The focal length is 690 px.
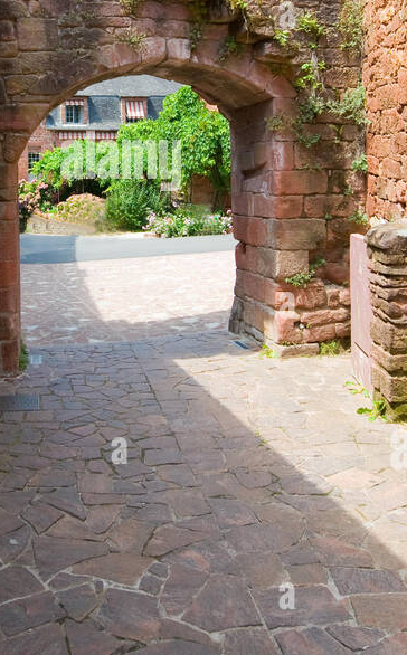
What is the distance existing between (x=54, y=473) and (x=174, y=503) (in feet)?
2.48

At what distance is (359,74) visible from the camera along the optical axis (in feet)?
21.0

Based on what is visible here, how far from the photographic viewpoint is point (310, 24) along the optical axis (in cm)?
618

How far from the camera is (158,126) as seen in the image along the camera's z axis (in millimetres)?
22772

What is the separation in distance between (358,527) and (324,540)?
0.75 feet

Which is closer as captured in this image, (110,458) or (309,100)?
(110,458)

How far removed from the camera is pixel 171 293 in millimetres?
10279

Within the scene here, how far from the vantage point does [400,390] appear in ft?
16.3

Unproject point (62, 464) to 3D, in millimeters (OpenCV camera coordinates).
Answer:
(-843, 774, 4174)

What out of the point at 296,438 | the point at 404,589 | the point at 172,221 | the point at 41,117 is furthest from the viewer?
the point at 172,221

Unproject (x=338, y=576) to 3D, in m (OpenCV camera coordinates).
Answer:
(0.54, 1.00, 3.18)

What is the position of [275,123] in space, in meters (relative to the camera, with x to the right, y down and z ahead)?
(0.66, -1.91, 6.31)

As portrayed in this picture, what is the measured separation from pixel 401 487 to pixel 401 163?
2736 mm

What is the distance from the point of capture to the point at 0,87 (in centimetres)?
543

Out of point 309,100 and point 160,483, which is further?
point 309,100

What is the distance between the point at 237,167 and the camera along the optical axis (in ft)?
24.4

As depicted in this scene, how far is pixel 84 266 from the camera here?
13.1m

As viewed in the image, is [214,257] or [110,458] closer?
[110,458]

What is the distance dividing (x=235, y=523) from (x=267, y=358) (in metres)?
3.10

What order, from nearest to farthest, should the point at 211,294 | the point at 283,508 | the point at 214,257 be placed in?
the point at 283,508
the point at 211,294
the point at 214,257

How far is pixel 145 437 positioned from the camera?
15.2 feet

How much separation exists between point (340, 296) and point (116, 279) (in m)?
5.55

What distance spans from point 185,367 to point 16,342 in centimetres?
150
